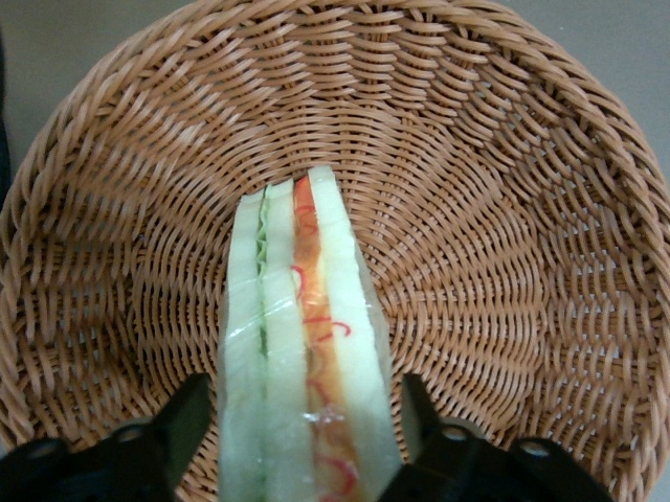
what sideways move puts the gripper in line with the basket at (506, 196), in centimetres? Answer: My estimate is 9.8 centimetres to the right.
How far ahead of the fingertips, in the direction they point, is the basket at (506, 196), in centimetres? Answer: Roughly 5.6 centimetres ahead of the tips.
